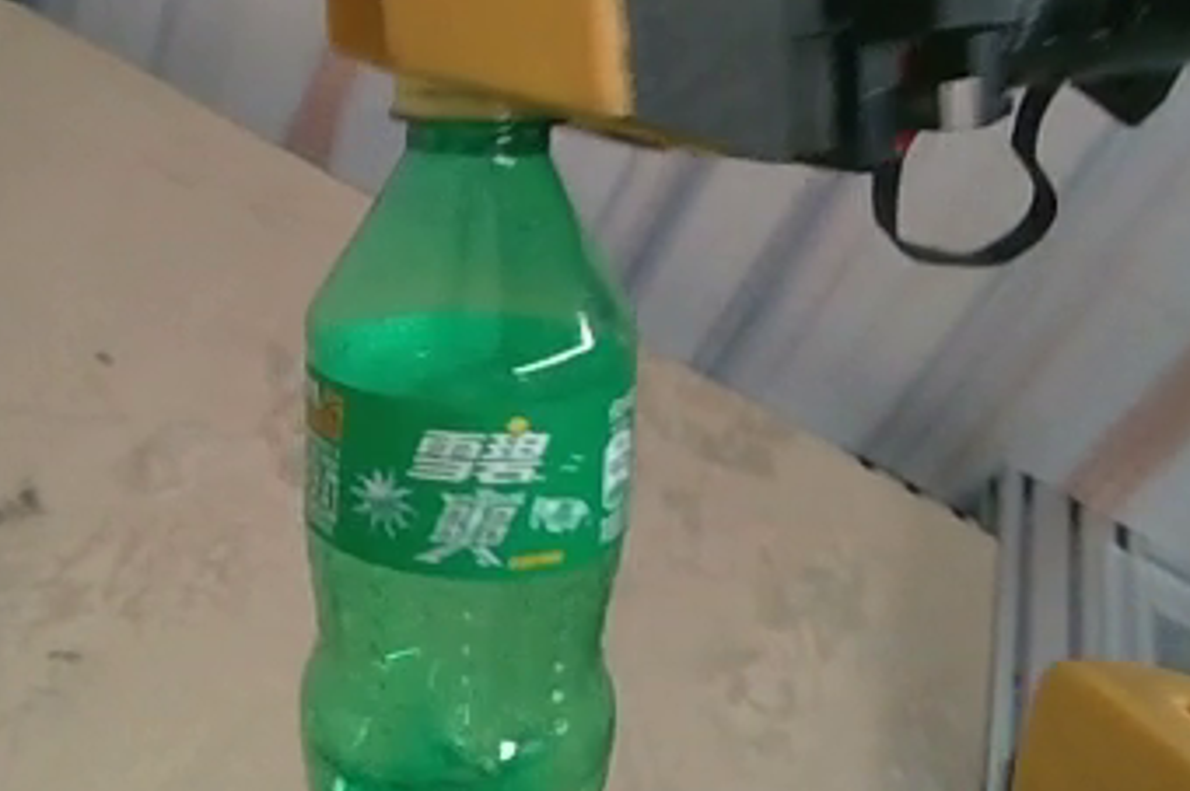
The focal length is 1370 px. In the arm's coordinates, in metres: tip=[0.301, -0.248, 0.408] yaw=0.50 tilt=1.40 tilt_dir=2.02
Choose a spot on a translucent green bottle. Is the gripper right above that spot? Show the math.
Translucent green bottle: pixel (470, 344)
Where the gripper would land: below the image
Error right in the image ≈ 0.031 m
Error up in the image ≈ 0.121 m
Image right, in the arm's axes = (cos(yaw), sin(yaw)) = (cos(0.50), sin(0.50)) = (0.878, 0.479)
Image up, in the arm's axes = (-sin(yaw), cos(yaw)) = (-0.479, 0.878)
Move = error right × image right + error up × image up = 0.031 × (0.878, 0.479) + 0.121 × (-0.479, 0.878) = (-0.031, 0.121) m
New position = tip + move = (0.301, -0.248) + (-0.031, 0.121) = (0.270, -0.127) m
Length of the move = √((-0.031)² + 0.121²) = 0.125 m
Lined up (within 0.02 m)? 0.125 ≥ 0.02, so no
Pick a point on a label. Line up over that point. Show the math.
Label: pixel (418, 488)
Where the gripper would land: below the image
Error right in the image ≈ 0.028 m
Error up in the image ≈ 0.108 m
Image right, in the arm's axes = (cos(yaw), sin(yaw)) = (cos(0.50), sin(0.50)) = (0.878, 0.479)
Image up, in the arm's axes = (-sin(yaw), cos(yaw)) = (-0.479, 0.878)
Move = error right × image right + error up × image up = 0.028 × (0.878, 0.479) + 0.108 × (-0.479, 0.878) = (-0.027, 0.108) m
New position = tip + move = (0.301, -0.248) + (-0.027, 0.108) = (0.274, -0.140) m
Length of the move = √((-0.027)² + 0.108²) = 0.111 m
Lined up before moving (within 0.02 m)? 0.111 ≥ 0.02, so no
